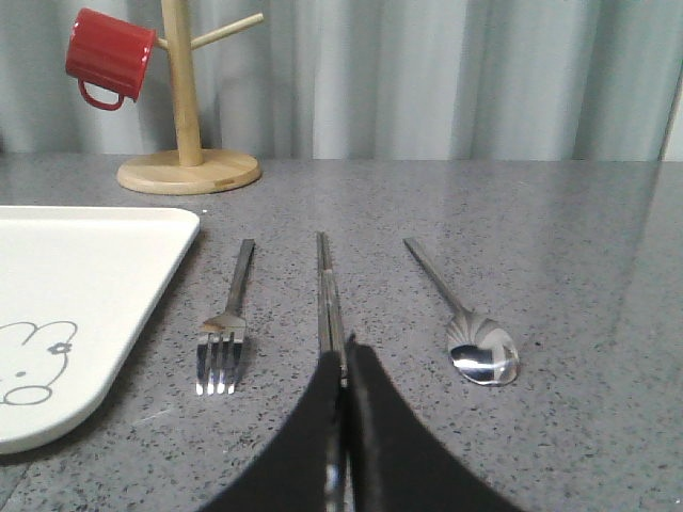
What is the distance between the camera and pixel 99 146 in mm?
669

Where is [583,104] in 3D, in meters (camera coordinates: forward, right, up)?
(0.650, 0.301, 0.172)

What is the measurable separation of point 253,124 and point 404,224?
28.2cm

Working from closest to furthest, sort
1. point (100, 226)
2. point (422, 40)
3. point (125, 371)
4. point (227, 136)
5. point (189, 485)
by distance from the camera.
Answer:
point (189, 485) → point (125, 371) → point (100, 226) → point (422, 40) → point (227, 136)

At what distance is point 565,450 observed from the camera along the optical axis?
0.22 m

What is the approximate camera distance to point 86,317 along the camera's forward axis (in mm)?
310

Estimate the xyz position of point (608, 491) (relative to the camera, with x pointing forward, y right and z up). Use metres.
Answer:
(0.205, 0.105, -0.096)

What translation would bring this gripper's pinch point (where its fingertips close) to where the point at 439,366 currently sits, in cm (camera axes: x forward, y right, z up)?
(15.9, 5.0, -3.2)

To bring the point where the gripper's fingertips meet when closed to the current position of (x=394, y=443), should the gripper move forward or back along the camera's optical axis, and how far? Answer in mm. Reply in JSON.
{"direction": "back", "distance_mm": 40}

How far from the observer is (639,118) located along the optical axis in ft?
2.14

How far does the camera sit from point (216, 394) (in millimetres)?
252

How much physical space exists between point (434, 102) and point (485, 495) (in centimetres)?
61.8

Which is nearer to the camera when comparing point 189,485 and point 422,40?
point 189,485

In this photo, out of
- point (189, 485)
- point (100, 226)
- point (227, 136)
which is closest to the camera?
point (189, 485)

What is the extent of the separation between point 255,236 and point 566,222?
274mm

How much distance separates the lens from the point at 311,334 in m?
0.30

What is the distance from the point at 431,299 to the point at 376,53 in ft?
1.25

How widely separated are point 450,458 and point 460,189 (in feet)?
1.65

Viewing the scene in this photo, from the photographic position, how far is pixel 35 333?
0.29 meters

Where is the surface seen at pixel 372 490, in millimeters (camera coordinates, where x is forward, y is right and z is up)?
(66, 4, -31)

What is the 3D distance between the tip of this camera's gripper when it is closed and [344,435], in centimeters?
3.1

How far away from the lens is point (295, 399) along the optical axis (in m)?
0.25

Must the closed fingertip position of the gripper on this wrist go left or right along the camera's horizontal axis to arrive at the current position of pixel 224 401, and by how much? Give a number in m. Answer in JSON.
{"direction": "left", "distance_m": 0.056}

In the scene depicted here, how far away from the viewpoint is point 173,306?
325 mm

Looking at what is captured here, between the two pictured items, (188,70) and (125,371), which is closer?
(125,371)

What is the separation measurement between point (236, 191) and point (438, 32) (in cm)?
29.7

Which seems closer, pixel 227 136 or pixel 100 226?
pixel 100 226
